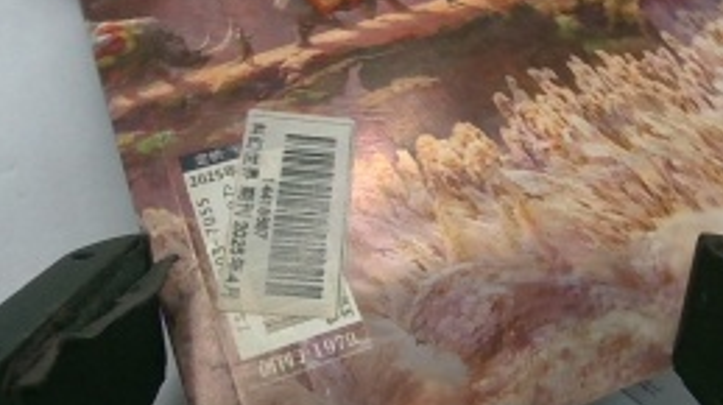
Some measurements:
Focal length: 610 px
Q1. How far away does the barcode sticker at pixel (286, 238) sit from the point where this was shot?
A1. 10.0 centimeters or so.

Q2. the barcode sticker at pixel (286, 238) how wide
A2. Just about 1.9 centimeters.

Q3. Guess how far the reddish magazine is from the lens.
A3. Estimated at 11.0 centimeters.

